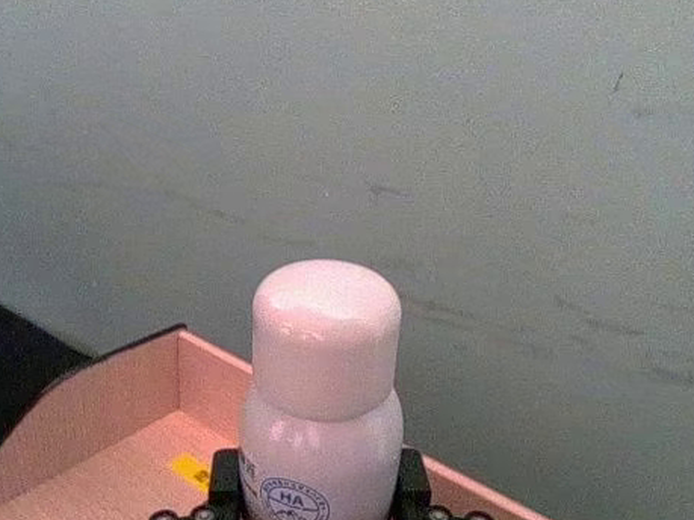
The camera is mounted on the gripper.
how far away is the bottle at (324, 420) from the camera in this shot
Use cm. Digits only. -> 13
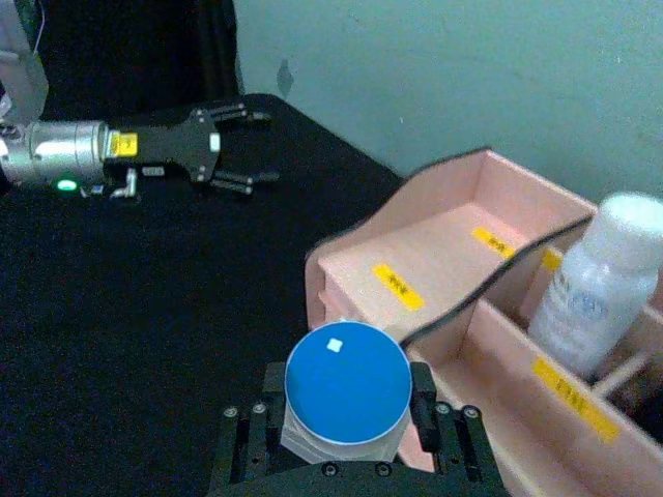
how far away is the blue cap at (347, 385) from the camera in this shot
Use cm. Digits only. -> 15
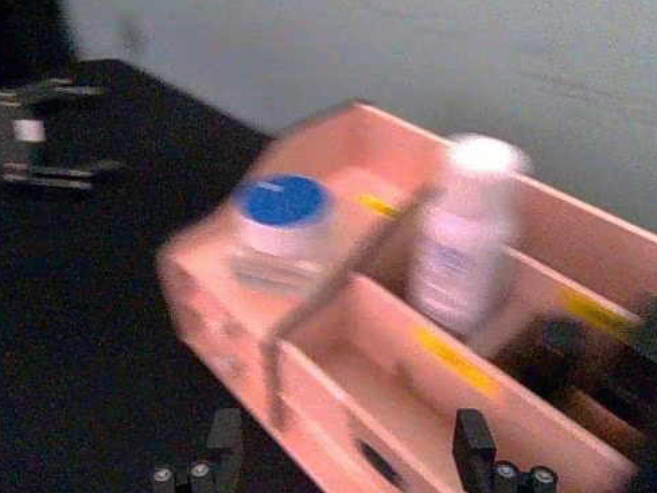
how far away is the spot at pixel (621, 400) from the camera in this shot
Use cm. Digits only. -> 23
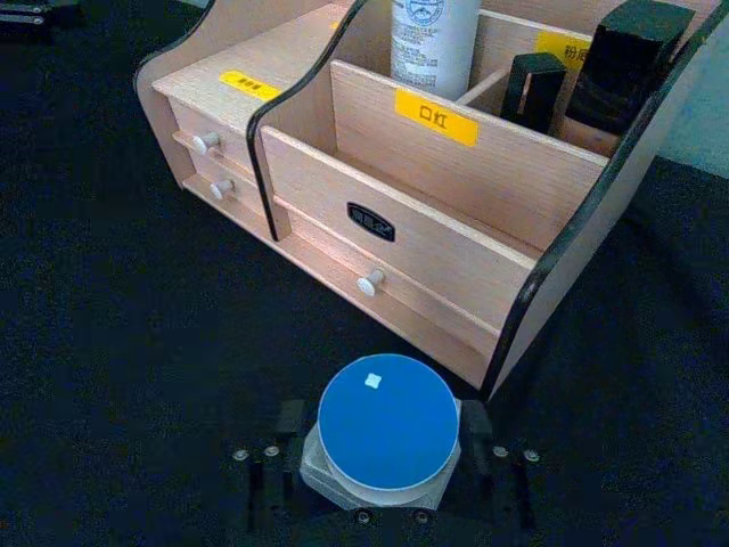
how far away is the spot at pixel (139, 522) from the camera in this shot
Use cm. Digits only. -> 20
